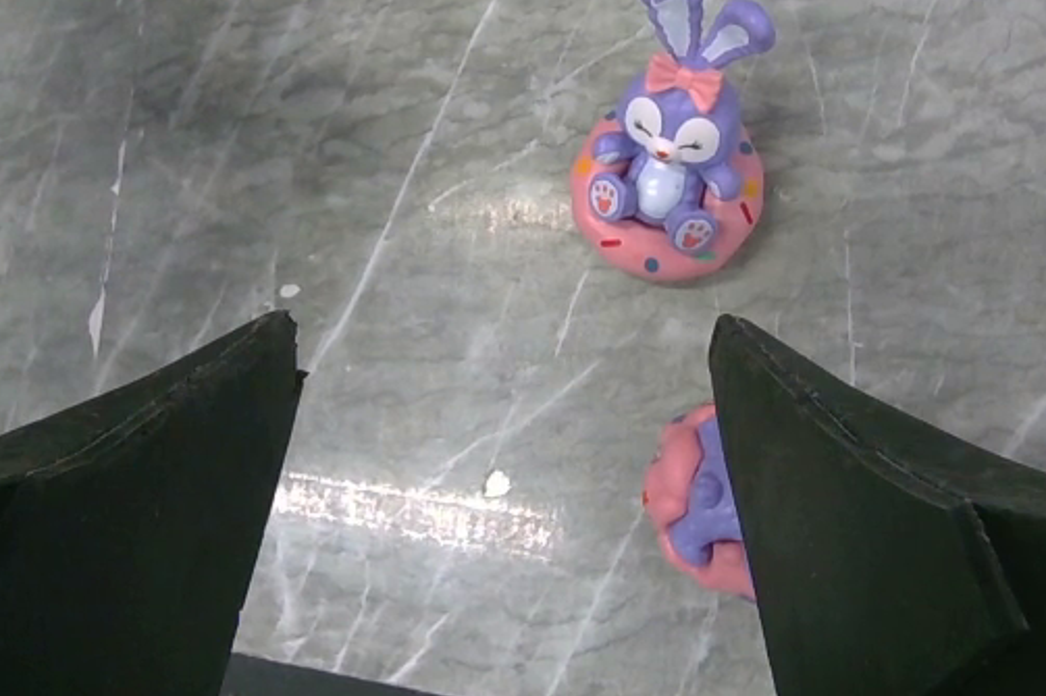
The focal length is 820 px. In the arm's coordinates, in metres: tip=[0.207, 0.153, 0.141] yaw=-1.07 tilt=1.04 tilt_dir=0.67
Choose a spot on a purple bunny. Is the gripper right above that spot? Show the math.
Purple bunny: pixel (678, 113)
Spot straight below the gripper: (625, 342)
Error right in the image ≈ 0.024 m
Error up in the image ≈ 0.064 m
Image right, in the arm's axes = (cos(yaw), sin(yaw)) = (cos(-1.07), sin(-1.07)) = (0.480, -0.877)
Image up, in the arm's axes = (-sin(yaw), cos(yaw)) = (0.877, 0.480)
Move = error right × image right + error up × image up = 0.024 × (0.480, -0.877) + 0.064 × (0.877, 0.480) = (0.068, 0.010) m
Target = tip + move = (0.207, 0.153) + (0.068, 0.010) = (0.275, 0.163) m
Distance to move = √(0.068² + 0.010²) = 0.069 m
Lined up (within 0.02 m)? 0.069 ≥ 0.02, so no
